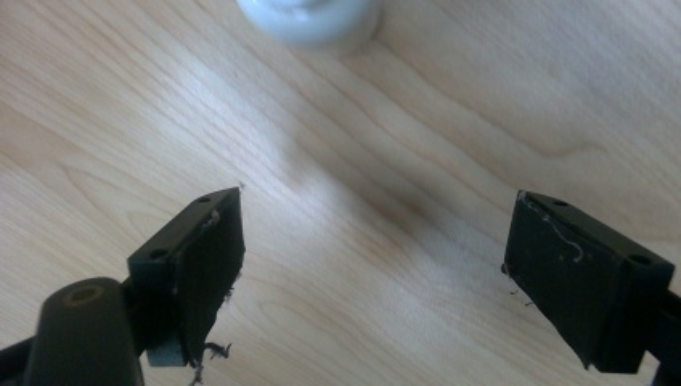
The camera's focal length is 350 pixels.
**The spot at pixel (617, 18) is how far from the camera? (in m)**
around 0.104 m

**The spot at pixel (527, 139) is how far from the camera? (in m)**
around 0.118 m

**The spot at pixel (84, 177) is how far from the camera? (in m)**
around 0.141 m

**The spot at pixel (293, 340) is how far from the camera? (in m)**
around 0.156 m

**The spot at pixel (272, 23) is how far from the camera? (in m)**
around 0.112 m

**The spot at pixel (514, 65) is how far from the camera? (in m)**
around 0.111 m

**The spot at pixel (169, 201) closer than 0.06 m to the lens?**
no

